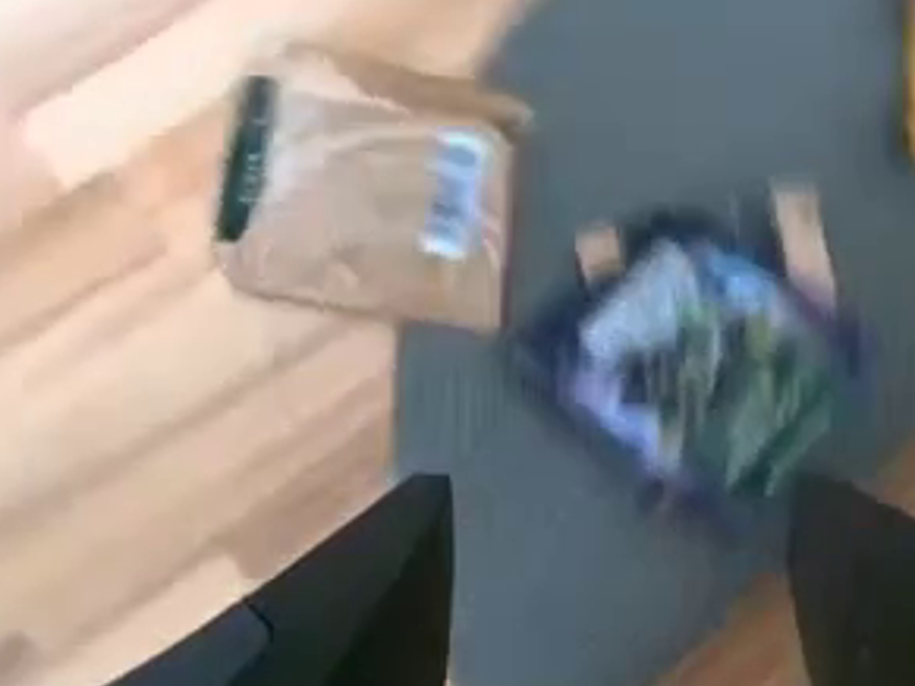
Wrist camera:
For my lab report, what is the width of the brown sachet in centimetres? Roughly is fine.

7

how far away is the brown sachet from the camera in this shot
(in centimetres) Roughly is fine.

26

